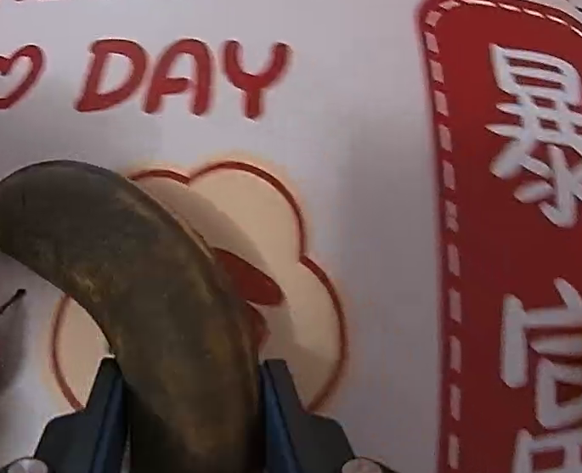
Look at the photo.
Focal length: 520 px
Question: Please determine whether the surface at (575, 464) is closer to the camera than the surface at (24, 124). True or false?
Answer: true

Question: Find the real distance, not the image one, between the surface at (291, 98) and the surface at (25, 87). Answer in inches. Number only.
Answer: 4

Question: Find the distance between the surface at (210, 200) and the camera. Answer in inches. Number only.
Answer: 6

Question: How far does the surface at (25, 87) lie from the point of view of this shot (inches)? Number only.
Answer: 6

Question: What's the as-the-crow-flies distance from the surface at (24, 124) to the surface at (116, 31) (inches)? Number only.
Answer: 2

